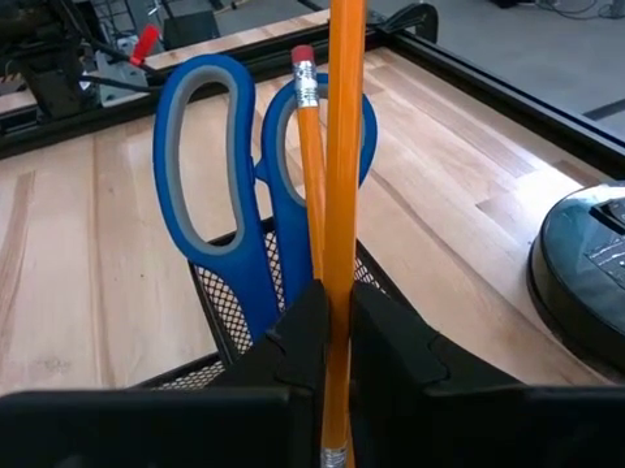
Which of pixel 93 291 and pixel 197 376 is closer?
pixel 197 376

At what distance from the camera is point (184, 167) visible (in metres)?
0.369

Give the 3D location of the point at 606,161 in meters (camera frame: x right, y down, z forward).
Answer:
(0.206, -0.051, 0.297)

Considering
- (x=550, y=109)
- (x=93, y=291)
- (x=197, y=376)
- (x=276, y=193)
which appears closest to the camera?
(x=276, y=193)

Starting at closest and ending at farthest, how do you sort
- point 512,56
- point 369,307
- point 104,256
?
point 369,307 < point 104,256 < point 512,56

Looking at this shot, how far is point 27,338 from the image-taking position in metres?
0.251

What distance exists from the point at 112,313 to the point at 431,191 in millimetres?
230

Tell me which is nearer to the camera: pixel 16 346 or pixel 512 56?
pixel 16 346

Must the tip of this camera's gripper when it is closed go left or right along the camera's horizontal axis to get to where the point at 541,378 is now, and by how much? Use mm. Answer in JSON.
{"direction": "right", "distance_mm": 99}

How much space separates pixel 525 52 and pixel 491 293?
258.2 centimetres

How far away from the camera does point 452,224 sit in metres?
0.282

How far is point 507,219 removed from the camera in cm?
27.9

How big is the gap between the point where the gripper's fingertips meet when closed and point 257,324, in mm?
40

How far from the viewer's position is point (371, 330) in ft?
0.276

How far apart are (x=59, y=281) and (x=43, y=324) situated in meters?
0.036

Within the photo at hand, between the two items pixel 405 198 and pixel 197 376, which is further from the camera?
pixel 405 198

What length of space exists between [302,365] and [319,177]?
0.071 meters

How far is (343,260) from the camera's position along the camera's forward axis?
0.099 m

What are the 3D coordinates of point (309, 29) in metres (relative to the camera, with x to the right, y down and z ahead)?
(-0.004, -0.260, 0.531)

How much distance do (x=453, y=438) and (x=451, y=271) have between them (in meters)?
0.211

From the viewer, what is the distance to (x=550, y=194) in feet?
0.954

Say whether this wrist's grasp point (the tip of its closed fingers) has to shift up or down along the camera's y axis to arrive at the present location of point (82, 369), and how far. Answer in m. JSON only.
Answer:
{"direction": "down", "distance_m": 0.058}

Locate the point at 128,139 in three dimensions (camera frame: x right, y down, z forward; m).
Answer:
(-0.183, -0.094, 0.415)

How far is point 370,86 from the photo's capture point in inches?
17.34

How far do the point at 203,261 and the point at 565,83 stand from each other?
7.877 feet

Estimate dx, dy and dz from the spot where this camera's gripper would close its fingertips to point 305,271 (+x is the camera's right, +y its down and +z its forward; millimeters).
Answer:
(-11, -6, 26)

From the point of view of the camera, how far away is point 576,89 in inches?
78.84
